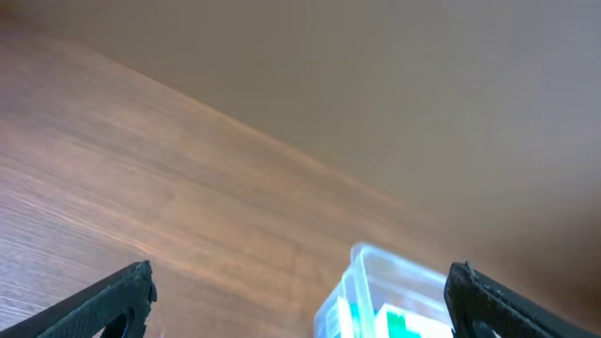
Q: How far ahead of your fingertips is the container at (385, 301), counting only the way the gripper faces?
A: 14.7 centimetres
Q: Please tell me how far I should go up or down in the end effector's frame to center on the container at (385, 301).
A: down: 18.3 centimetres
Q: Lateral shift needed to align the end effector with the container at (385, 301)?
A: right: 8.5 centimetres
